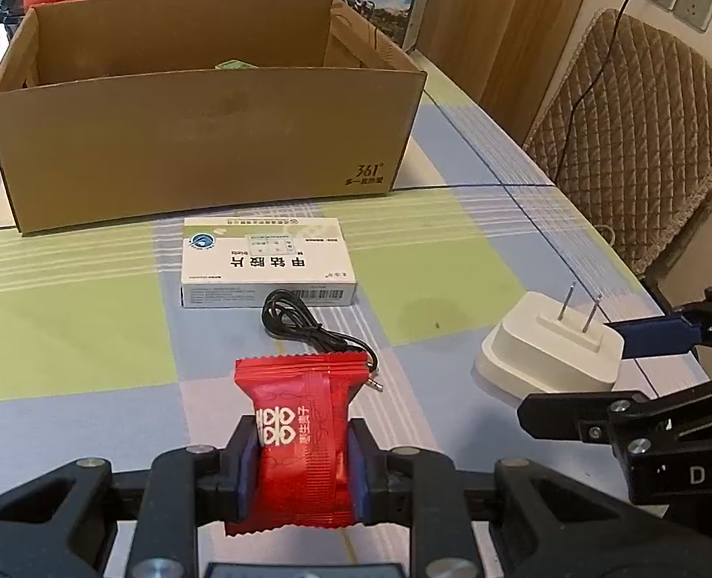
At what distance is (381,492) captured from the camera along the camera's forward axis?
9.7 cm

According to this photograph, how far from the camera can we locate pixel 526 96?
3.569 feet

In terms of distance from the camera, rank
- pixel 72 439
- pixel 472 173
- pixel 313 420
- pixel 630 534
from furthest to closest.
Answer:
pixel 472 173 > pixel 72 439 > pixel 313 420 > pixel 630 534

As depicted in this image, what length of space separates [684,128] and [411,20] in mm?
533

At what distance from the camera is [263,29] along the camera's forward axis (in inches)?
19.54

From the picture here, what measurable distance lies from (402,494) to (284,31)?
535mm

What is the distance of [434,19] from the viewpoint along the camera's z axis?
844 mm

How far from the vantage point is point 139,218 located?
382mm

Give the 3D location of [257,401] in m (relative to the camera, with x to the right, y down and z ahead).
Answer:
(-0.029, 0.034, 0.145)

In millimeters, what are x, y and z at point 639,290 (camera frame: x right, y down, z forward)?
(302, -1, 471)

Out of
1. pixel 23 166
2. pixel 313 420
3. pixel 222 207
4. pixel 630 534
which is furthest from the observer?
pixel 222 207

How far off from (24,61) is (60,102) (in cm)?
12.9

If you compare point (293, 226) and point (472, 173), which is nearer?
point (293, 226)

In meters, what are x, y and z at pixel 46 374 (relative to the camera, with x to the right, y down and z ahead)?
(-0.193, 0.053, 0.268)

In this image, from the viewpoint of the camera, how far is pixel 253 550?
23.1 centimetres

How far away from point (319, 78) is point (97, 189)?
0.613 ft

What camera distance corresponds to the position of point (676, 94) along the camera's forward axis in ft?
2.438

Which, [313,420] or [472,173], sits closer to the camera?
[313,420]

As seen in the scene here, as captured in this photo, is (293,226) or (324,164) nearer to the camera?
(293,226)

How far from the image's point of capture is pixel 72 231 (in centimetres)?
35.6

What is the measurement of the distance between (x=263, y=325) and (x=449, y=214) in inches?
8.97

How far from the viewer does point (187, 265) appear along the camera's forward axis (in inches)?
12.89

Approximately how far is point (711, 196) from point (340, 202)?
2.426 feet
